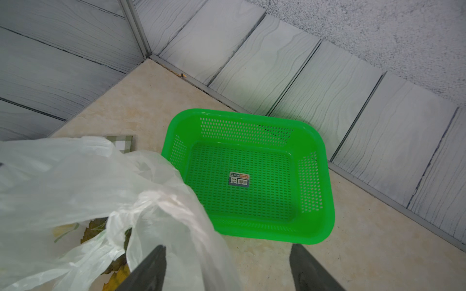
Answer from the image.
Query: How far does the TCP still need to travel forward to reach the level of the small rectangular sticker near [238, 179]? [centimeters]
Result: approximately 29.9 centimeters
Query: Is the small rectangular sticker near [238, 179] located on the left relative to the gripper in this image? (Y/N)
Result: N
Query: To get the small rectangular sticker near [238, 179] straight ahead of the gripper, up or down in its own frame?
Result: down
